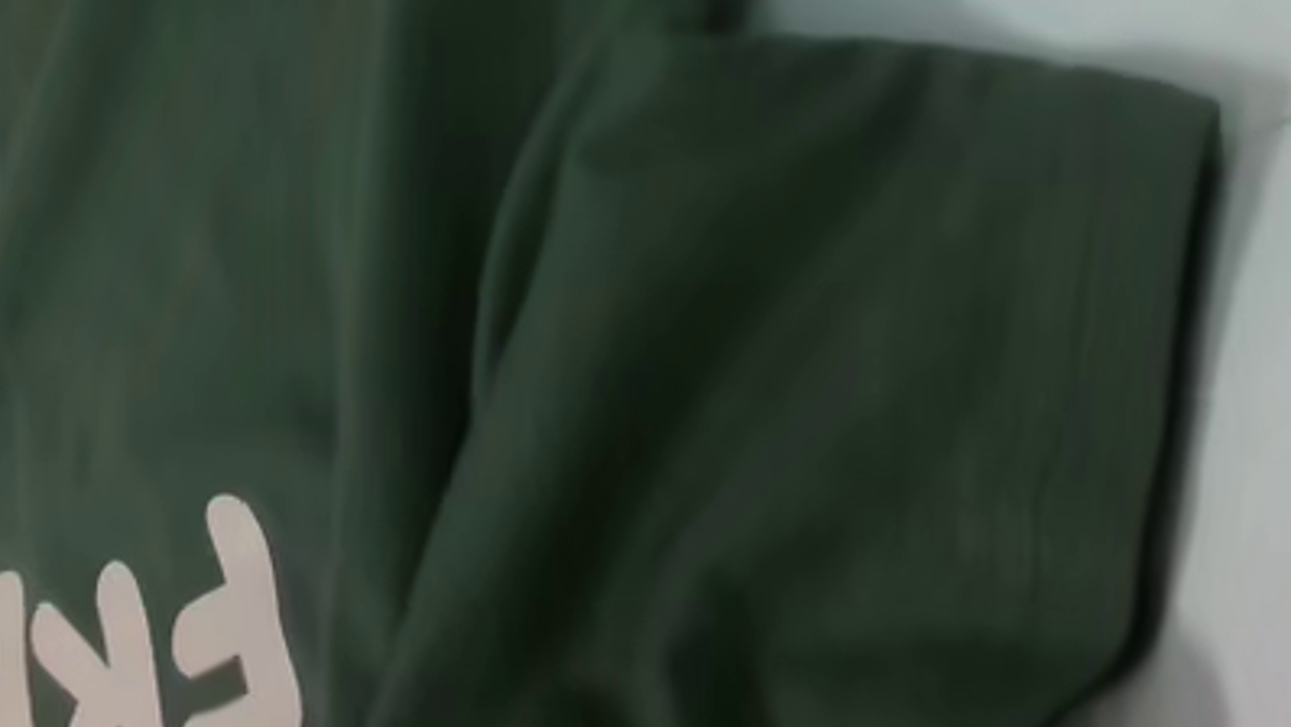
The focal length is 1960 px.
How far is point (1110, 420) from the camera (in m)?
0.24
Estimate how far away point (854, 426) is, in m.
0.26
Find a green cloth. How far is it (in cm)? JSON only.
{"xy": [215, 374], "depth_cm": 35.7}
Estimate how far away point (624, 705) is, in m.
0.28
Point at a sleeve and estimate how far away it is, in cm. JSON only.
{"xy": [786, 553], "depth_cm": 26.2}
